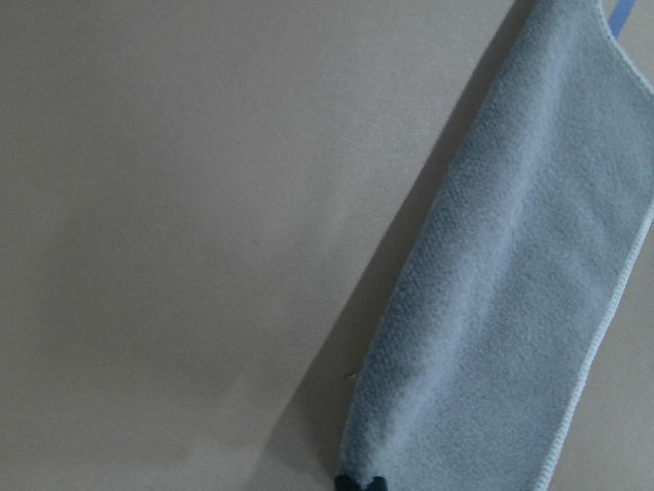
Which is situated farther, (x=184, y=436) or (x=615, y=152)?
(x=615, y=152)

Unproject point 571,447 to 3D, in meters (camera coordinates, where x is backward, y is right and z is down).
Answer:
(-0.232, 0.120, 0.098)

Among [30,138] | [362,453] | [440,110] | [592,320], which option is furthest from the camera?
[592,320]

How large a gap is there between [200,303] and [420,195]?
0.097 meters

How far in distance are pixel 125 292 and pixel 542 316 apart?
0.177 meters

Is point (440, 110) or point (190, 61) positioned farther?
point (440, 110)

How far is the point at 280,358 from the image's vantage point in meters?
0.171

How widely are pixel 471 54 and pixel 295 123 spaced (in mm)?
91

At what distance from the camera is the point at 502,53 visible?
0.705 ft

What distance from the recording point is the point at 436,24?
201mm

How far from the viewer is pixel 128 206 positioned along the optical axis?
0.152 metres

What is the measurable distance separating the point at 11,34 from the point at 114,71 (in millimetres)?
29

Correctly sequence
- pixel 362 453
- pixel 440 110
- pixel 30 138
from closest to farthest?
pixel 30 138, pixel 362 453, pixel 440 110

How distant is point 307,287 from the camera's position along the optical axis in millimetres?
176

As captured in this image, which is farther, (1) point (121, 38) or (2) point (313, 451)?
(2) point (313, 451)

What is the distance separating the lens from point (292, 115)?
175mm

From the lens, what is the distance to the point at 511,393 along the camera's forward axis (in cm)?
20.7

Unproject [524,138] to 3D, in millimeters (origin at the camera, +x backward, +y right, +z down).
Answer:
(-209, 87, -48)

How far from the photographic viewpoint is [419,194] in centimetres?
19.6

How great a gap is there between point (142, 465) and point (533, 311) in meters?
0.171

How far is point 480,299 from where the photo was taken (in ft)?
0.651

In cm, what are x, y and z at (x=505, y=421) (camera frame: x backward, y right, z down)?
(-20.5, 7.7, 7.5)

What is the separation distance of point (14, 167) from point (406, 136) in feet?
0.452
